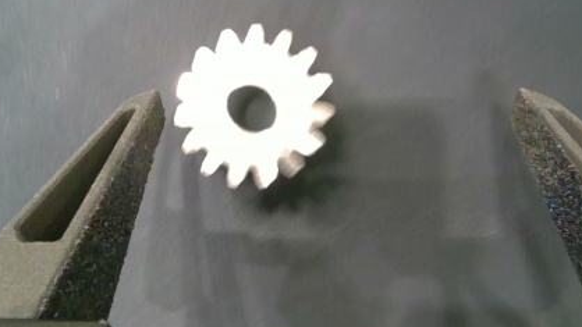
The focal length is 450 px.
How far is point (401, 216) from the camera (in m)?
0.145
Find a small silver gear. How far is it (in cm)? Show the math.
Location: (254, 63)
Opposite edges: (182, 102), (334, 109)
Size in pixels = √((334 − 182)² + (109 − 102)²) = 152 px
True size ≈ 4.1 cm
Distance = focal length × true size ÷ size in pixels = 450 × 4.1 ÷ 152 = 12.1 cm
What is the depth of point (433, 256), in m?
0.144
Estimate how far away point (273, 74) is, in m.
0.122
